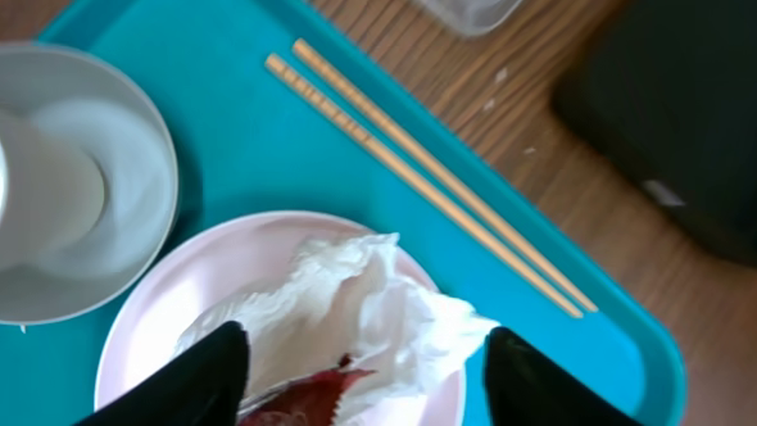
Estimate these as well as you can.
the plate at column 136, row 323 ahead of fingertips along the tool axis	94 mm.
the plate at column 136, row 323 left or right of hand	Left.
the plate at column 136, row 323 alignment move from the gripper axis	Left 120 mm; down 83 mm.
